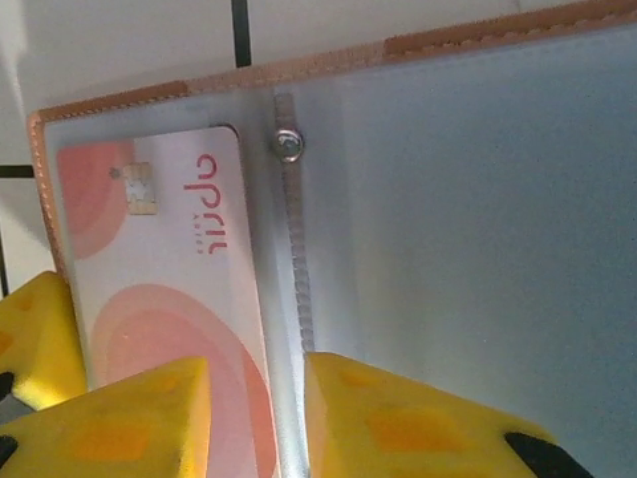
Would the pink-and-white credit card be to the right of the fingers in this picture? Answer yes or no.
no
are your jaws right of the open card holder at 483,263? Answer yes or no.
no
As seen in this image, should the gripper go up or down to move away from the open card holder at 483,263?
down
